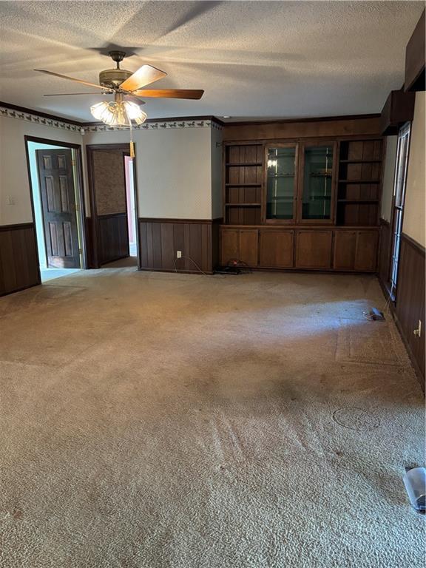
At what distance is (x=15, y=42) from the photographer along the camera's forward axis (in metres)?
2.88

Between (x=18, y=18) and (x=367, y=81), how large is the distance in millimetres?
3114

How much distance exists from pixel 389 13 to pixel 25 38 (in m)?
2.41

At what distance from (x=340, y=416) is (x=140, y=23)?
8.95 feet

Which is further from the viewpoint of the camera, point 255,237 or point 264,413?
point 255,237

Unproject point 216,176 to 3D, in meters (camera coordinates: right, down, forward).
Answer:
(0.05, -1.69, 6.31)

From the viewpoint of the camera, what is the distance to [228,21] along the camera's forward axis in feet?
8.27

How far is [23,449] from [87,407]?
46 centimetres

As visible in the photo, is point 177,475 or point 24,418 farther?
point 24,418

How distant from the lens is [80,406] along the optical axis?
2488mm

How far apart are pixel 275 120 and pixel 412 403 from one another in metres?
4.83

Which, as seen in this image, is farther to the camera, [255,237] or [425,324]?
[255,237]

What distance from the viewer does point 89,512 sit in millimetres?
1676

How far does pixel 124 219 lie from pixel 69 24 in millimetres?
5354

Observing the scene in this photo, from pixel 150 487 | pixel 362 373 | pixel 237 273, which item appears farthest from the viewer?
pixel 237 273

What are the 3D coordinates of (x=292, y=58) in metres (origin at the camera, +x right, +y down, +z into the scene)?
(0.64, -1.81, 3.21)

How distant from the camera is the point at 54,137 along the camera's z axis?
598 centimetres

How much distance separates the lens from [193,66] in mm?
3420

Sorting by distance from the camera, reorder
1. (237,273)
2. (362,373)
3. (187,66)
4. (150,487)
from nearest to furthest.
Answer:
(150,487) → (362,373) → (187,66) → (237,273)

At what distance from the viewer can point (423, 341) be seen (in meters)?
2.72

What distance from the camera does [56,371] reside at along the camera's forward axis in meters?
2.96

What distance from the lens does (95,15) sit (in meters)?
2.45

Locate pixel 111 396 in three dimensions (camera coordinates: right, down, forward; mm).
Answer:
(-660, 732, 2602)
